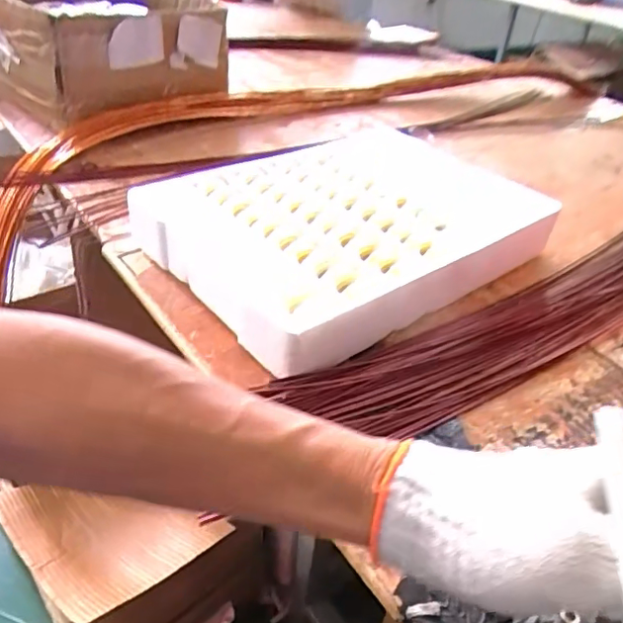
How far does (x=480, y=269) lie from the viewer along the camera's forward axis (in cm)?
56.1

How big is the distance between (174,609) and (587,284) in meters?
0.738

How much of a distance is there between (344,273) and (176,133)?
554 millimetres

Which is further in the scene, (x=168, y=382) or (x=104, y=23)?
(x=104, y=23)

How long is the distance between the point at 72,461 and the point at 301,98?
90.7 centimetres

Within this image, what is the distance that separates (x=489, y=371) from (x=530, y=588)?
13.26 inches

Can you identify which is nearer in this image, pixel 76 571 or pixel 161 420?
pixel 161 420

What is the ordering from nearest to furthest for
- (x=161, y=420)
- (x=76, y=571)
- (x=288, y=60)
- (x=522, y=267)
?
(x=161, y=420) → (x=522, y=267) → (x=76, y=571) → (x=288, y=60)

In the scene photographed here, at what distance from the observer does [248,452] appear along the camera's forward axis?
0.787 ft

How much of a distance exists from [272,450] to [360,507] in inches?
1.72

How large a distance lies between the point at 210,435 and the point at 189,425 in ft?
0.035

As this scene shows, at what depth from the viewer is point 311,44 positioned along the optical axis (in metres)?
1.431

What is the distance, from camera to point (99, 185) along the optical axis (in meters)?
0.755

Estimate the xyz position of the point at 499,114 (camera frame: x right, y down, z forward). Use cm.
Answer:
(39.2, -41.1, 115.9)

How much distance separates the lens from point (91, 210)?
0.689 metres

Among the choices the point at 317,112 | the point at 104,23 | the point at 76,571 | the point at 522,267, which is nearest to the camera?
the point at 522,267

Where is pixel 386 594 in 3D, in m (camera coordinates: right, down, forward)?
(0.047, 0.178, 0.350)

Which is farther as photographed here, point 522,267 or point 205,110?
point 205,110

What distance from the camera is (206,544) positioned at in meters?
0.776

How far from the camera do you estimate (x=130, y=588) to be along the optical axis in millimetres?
709

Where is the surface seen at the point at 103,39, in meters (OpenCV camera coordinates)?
(-0.321, -0.420, 0.858)

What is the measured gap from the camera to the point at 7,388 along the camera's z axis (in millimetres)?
243

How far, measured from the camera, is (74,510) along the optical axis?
83.5cm
